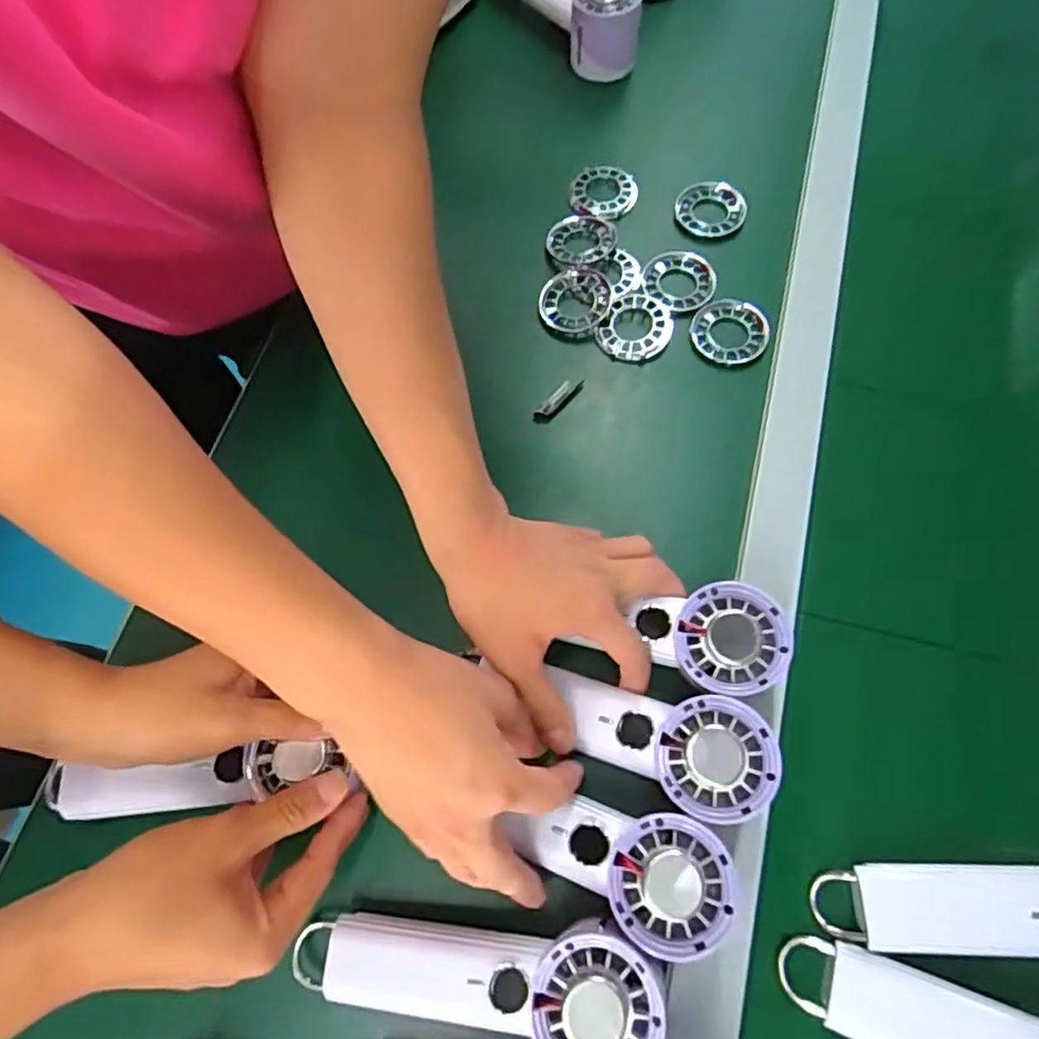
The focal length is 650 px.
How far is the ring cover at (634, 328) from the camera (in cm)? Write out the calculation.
Edge pixels: (653, 297), (613, 360)
True span ≈ 6.0 cm
Span in the image = sqrt((653 - 613)^2 + (360 - 297)^2) = 75 px
Depth = focal length * true span / span in the image = 650 * 6.0 / 75 = 52.0 cm
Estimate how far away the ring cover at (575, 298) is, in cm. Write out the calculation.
Edge pixels: (537, 302), (613, 302)
True span ≈ 6.3 cm
Span in the image = 613 - 537 = 76 px
Depth = focal length * true span / span in the image = 650 * 6.3 / 76 = 53.9 cm
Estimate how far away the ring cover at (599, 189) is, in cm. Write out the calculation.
Edge pixels: (569, 193), (639, 193)
True span ≈ 6.4 cm
Span in the image = 639 - 569 = 70 px
Depth = focal length * true span / span in the image = 650 * 6.4 / 70 = 59.4 cm
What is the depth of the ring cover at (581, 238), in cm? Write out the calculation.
Edge pixels: (545, 241), (617, 241)
True span ≈ 6.3 cm
Span in the image = 617 - 545 = 72 px
Depth = focal length * true span / span in the image = 650 * 6.3 / 72 = 56.9 cm
